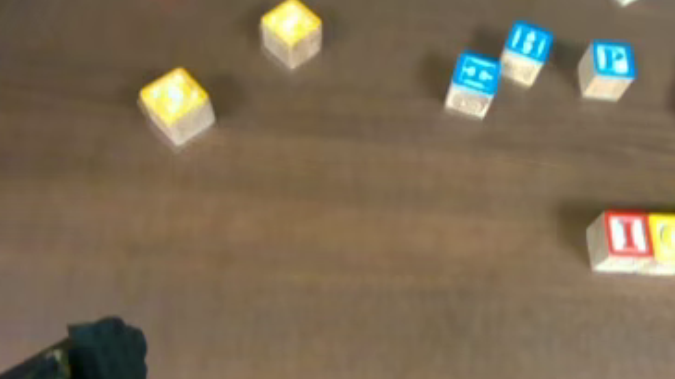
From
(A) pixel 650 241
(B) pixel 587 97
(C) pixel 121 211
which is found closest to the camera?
(A) pixel 650 241

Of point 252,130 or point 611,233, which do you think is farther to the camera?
point 252,130

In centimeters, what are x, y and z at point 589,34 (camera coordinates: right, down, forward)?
(20.4, -12.6, 45.7)

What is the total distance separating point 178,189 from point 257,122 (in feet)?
0.219

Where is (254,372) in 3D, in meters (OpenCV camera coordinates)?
(-0.044, 0.100, 0.353)

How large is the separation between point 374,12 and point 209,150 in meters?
0.165

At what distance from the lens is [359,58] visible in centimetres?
44.3

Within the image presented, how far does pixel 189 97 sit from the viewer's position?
15.36 inches

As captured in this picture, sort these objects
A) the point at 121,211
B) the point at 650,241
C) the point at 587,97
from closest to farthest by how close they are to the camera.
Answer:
the point at 650,241
the point at 121,211
the point at 587,97

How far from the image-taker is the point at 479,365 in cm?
35.3

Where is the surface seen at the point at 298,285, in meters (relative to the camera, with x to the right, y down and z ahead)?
(-0.021, 0.057, 0.373)

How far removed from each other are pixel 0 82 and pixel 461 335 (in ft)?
1.114

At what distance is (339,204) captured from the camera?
394 mm

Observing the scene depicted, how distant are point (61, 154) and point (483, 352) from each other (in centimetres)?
28.8

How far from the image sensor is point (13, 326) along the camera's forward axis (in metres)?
0.364

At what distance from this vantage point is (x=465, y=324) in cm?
36.3

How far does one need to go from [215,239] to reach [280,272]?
1.75 inches

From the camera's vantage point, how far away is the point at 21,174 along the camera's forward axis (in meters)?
0.400

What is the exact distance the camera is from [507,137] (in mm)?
416

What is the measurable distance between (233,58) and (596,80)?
0.864 ft

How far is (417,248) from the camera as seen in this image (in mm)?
382

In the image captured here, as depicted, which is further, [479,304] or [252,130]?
[252,130]

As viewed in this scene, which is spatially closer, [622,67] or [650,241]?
[650,241]
